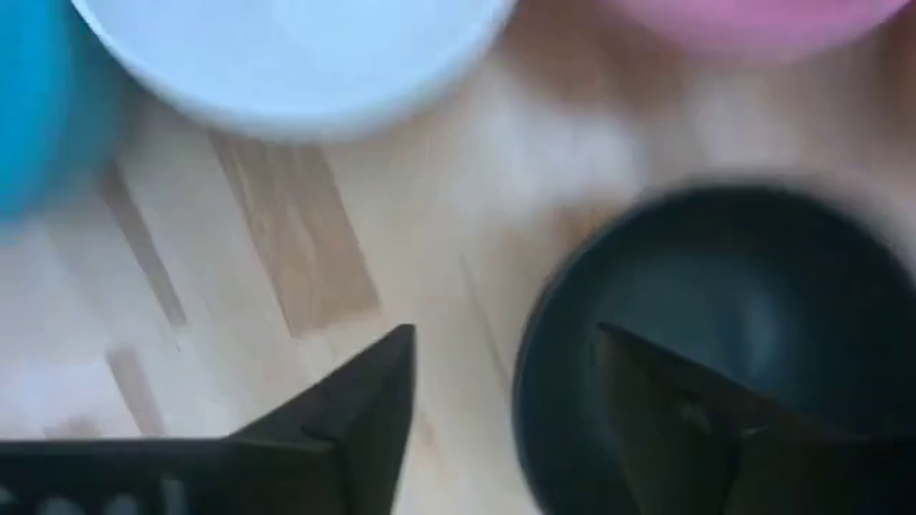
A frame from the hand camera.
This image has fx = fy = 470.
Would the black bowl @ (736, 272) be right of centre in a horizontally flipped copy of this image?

no

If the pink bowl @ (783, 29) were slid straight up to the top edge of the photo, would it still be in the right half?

yes

